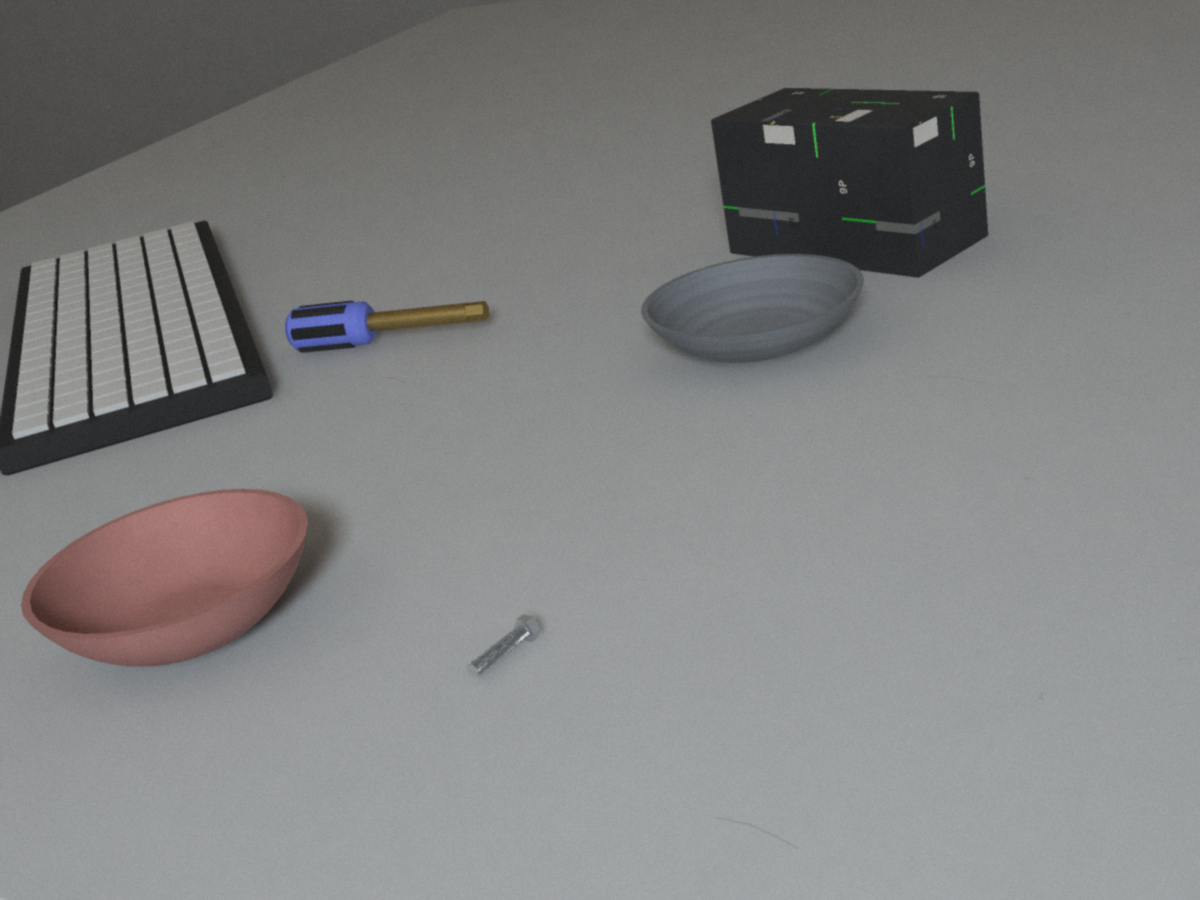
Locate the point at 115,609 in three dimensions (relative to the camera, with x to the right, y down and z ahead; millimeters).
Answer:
(-176, 58, 514)

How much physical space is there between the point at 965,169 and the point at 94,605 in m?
0.450

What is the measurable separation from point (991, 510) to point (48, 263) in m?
0.711

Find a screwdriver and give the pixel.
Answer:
[366,323]

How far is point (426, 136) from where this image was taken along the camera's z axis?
1.190 metres

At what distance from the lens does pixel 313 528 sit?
560 millimetres

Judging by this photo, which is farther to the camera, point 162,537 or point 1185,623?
point 162,537

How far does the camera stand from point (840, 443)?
54.4cm

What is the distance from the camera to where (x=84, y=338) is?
30.99 inches

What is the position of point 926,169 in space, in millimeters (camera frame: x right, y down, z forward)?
(155, -133, 672)

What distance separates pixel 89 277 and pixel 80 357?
167 mm

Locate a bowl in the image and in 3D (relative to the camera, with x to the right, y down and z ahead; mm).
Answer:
(169, 577), at (-161, 48, 529)

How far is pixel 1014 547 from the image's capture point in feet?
1.495

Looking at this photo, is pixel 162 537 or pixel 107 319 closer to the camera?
pixel 162 537

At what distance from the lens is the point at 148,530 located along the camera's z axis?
0.533m

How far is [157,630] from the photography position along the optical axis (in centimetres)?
45.0

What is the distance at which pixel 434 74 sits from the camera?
145.9 cm

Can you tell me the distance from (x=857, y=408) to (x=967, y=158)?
19.4 cm

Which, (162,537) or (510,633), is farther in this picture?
(162,537)
